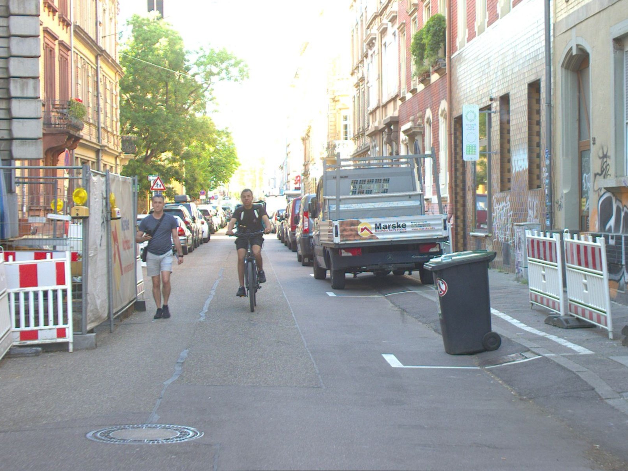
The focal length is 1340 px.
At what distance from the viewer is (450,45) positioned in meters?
36.6

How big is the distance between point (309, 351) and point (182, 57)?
66802 mm

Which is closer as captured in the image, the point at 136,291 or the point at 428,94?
the point at 136,291

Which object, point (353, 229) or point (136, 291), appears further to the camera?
point (353, 229)

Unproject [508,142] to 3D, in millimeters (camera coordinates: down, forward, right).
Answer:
(-1998, 29016, 4197)

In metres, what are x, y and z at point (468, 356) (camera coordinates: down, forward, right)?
(1.27, 14.18, 1.63)

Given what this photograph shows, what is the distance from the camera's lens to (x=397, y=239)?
79.1ft

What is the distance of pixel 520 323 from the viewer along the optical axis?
1712cm

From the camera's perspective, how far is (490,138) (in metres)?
29.0

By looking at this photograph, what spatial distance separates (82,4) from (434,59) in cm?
1611

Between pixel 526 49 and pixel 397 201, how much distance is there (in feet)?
13.4

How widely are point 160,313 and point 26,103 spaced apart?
11.5ft

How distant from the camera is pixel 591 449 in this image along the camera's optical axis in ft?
29.5

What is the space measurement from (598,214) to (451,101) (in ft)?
55.8

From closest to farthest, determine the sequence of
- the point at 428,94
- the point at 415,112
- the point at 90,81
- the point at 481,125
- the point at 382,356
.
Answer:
1. the point at 382,356
2. the point at 481,125
3. the point at 428,94
4. the point at 415,112
5. the point at 90,81

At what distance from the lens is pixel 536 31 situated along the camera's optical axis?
84.8ft

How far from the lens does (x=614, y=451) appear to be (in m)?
8.95

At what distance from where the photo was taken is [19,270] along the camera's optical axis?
575 inches

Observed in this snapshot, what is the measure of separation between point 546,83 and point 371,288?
5.05 m

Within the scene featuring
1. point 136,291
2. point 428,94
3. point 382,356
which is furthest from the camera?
point 428,94

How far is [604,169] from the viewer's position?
20.8 meters

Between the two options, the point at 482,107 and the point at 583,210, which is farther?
the point at 482,107

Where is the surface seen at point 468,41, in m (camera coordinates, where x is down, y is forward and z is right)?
(-4.99, 34.66, 3.99)
